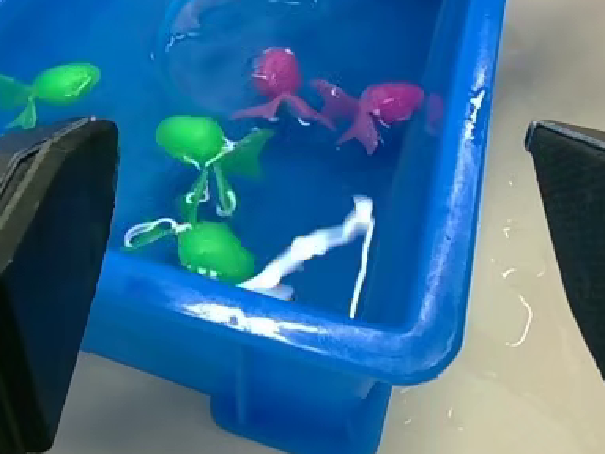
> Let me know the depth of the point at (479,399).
Around 18.0 cm.
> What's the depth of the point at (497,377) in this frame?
Around 18.2 cm.
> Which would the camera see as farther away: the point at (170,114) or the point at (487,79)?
The point at (170,114).
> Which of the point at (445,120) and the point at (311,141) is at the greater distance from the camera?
The point at (311,141).
